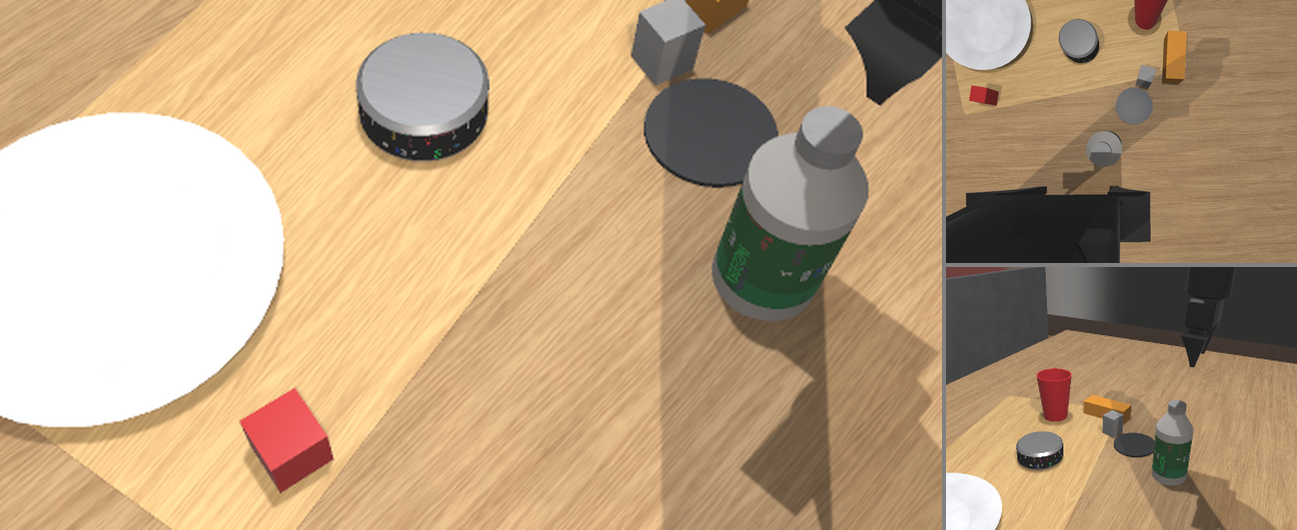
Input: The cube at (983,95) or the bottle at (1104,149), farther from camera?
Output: The cube
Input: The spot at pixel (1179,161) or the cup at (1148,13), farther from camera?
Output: The spot at pixel (1179,161)
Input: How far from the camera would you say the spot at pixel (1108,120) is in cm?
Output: ~37.9 cm
